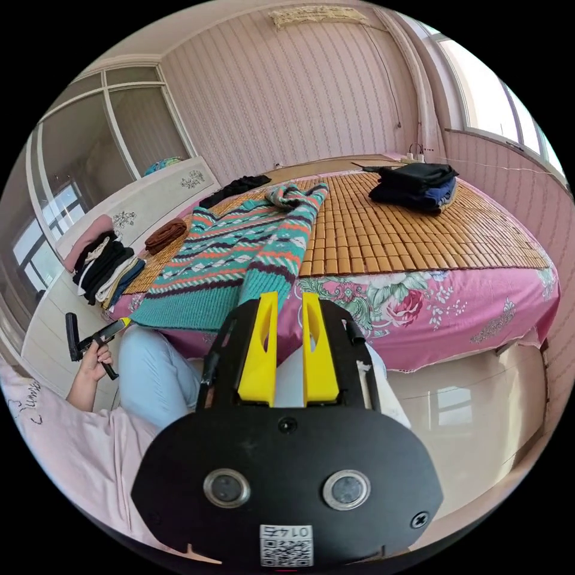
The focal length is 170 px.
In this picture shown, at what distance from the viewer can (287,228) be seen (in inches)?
15.89

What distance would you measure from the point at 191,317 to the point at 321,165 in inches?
65.36

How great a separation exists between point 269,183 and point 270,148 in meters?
1.02

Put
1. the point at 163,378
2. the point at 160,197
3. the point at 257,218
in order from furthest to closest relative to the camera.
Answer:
the point at 160,197
the point at 257,218
the point at 163,378

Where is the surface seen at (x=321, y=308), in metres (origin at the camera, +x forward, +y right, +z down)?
(0.101, 0.020, 0.009)

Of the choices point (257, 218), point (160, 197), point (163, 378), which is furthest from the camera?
point (160, 197)

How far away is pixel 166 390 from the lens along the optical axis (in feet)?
1.21

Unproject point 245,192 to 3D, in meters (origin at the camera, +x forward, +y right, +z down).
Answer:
(1.160, -0.347, -0.795)

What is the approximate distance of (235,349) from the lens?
0.248ft

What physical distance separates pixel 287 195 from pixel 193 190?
169.3cm

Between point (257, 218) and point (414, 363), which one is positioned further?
point (257, 218)

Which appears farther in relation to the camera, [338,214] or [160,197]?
[160,197]

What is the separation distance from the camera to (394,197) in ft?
1.42

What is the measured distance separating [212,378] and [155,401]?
0.49m

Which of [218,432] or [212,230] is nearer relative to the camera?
[218,432]

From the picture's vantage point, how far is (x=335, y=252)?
349 millimetres

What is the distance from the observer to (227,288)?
1.149 ft

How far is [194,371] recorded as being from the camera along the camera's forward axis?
571 mm

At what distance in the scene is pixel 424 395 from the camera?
1.608ft

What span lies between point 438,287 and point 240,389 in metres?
0.34

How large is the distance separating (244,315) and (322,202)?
613 mm

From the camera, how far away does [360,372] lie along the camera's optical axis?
65mm

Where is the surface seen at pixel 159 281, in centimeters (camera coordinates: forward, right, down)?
(47.6, -44.5, -4.1)
